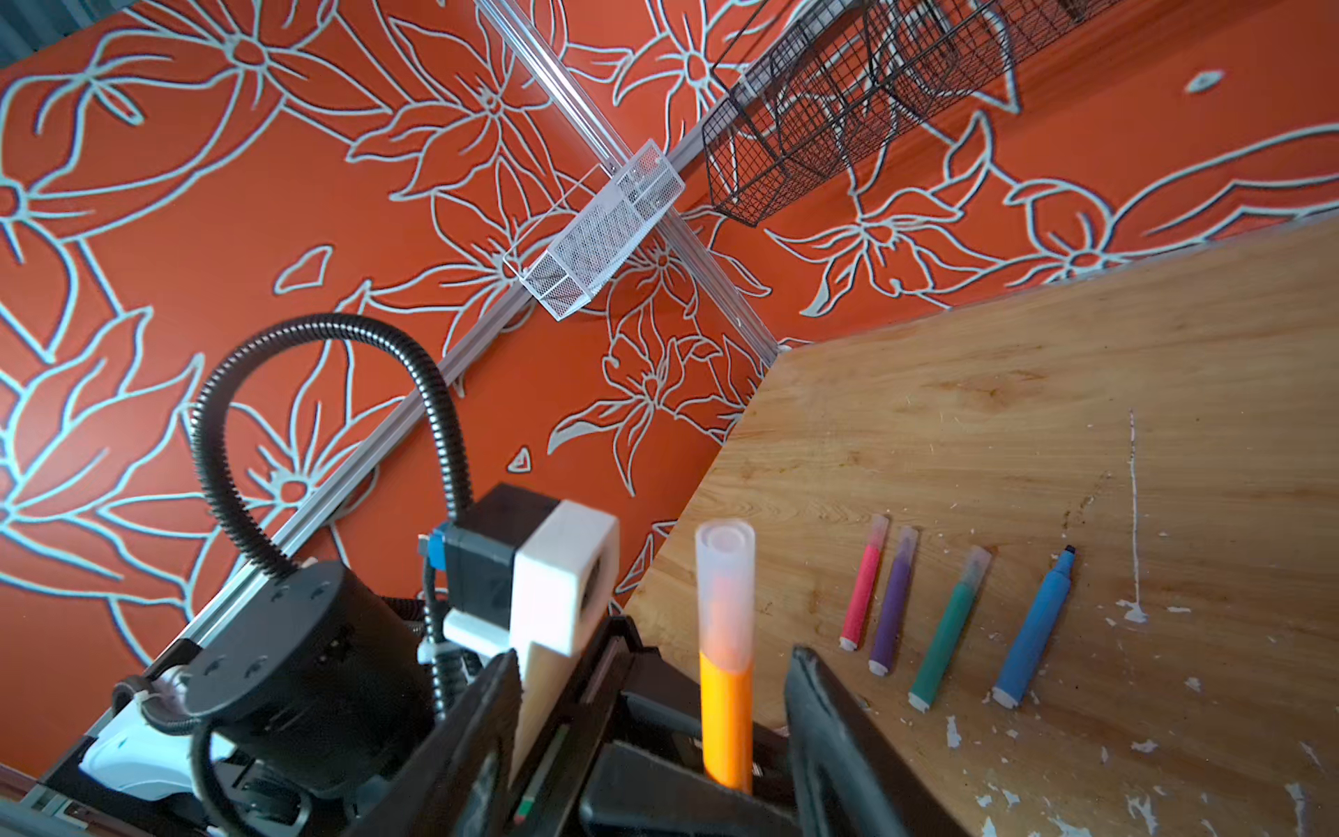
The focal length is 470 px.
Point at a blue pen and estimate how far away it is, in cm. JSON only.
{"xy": [1033, 630], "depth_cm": 33.1}
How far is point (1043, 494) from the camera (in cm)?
40.0
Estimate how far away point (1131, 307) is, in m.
0.456
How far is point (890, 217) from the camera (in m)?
0.641
